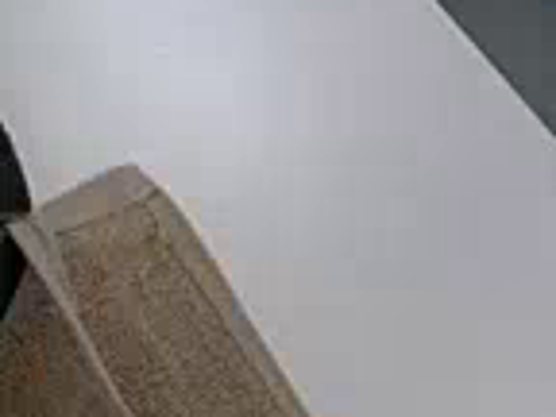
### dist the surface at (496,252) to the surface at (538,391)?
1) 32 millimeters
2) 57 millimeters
2) 57 millimeters

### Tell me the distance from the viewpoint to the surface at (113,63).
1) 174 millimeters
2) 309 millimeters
2) 309 millimeters

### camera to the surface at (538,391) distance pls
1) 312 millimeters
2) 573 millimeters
1) 312 millimeters

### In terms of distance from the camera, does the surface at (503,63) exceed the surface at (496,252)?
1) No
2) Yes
2) Yes

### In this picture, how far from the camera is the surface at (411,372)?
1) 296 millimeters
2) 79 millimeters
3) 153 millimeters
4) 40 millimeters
1) 296 millimeters

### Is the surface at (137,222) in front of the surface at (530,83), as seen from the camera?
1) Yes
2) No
1) Yes

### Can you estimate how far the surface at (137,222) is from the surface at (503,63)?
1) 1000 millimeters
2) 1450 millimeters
2) 1450 millimeters

